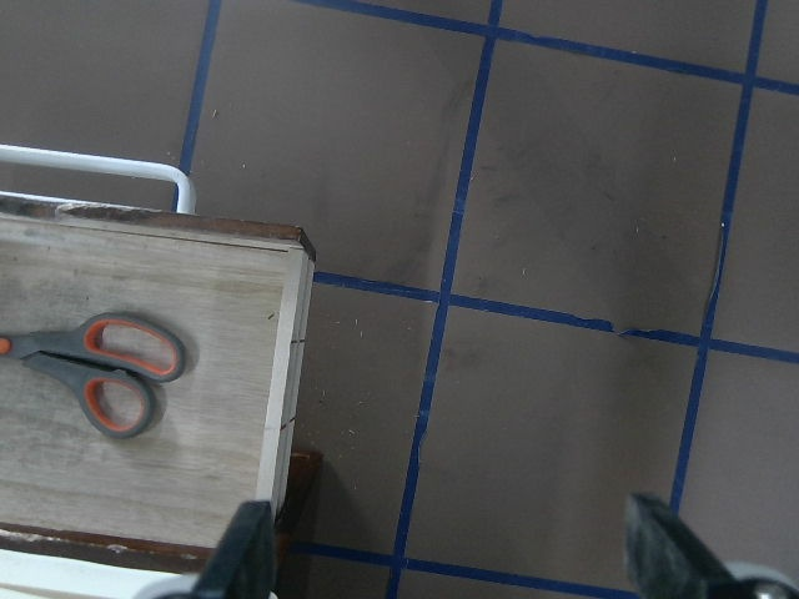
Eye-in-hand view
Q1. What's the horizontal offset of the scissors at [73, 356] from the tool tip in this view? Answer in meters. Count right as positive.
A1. -0.230

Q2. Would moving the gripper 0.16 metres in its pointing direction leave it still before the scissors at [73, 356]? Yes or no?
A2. yes

